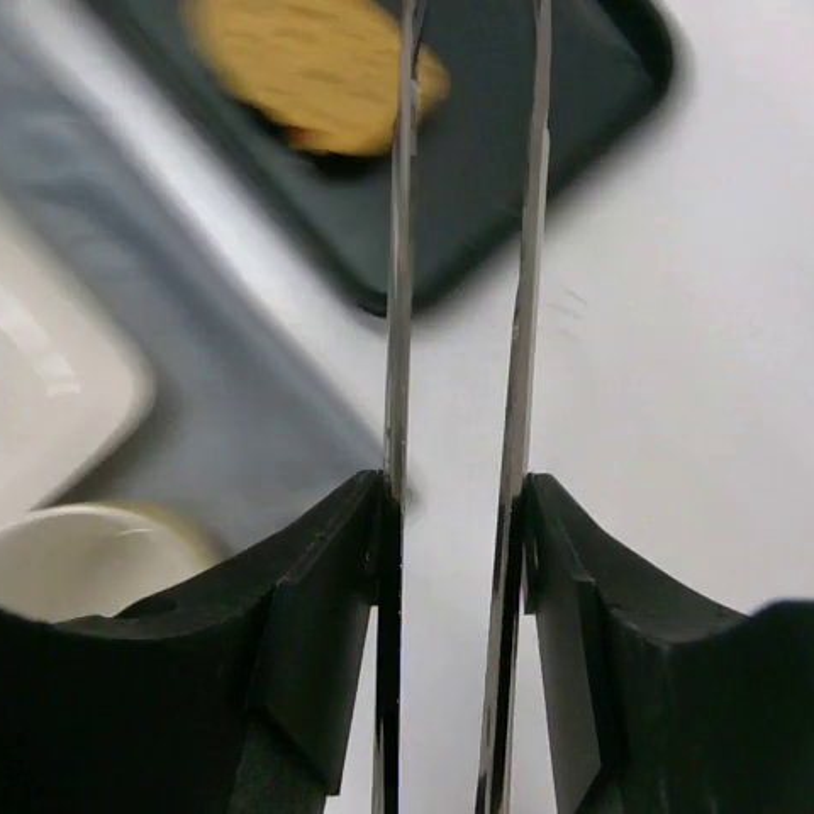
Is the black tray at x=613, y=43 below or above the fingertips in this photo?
Above.

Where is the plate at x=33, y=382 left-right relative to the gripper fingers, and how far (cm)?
left: 18

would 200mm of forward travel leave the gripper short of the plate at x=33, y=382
No.

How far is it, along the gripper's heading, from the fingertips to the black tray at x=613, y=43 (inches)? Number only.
13

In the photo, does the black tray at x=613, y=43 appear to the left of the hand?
No.

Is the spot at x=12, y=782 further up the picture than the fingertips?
No.

